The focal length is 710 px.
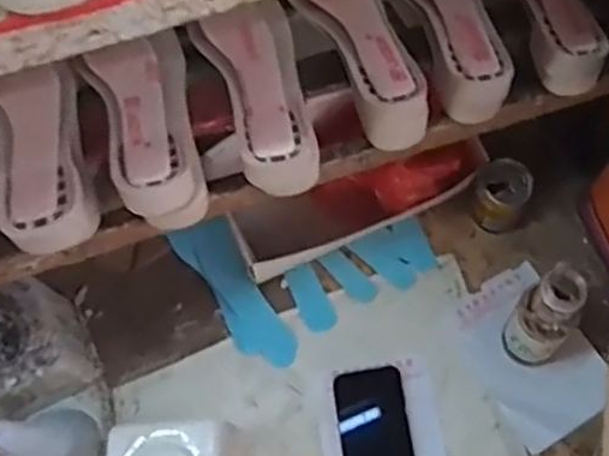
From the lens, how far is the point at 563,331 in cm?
68.8

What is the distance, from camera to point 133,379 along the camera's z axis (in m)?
0.812

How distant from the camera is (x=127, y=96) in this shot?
0.568 metres

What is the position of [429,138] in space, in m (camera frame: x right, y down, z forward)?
(0.106, -0.076, 0.592)

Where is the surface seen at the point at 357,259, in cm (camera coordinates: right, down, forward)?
(6.5, 3.8, 85.0)

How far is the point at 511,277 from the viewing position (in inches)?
32.53

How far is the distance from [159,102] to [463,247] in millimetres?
429

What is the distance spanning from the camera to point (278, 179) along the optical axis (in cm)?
52.9

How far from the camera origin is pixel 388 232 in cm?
86.1

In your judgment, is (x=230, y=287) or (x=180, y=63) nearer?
(x=180, y=63)

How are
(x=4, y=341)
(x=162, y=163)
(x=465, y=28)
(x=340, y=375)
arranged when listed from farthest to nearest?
(x=340, y=375) > (x=4, y=341) > (x=465, y=28) > (x=162, y=163)

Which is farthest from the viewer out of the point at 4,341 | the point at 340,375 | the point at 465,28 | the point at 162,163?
the point at 340,375

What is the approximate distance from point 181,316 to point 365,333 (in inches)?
8.45

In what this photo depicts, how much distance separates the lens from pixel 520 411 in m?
0.773

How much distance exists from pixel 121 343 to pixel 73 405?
0.096 metres

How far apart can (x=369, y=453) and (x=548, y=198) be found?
37.0cm

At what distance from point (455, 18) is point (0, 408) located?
1.815 ft

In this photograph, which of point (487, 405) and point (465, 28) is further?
point (487, 405)

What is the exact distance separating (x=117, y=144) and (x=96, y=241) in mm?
82

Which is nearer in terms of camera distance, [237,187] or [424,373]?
[237,187]

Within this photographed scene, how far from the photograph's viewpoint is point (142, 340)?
85.5cm

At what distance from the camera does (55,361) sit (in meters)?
0.721

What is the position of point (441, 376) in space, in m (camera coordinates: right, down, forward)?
(0.155, 0.167, 0.791)
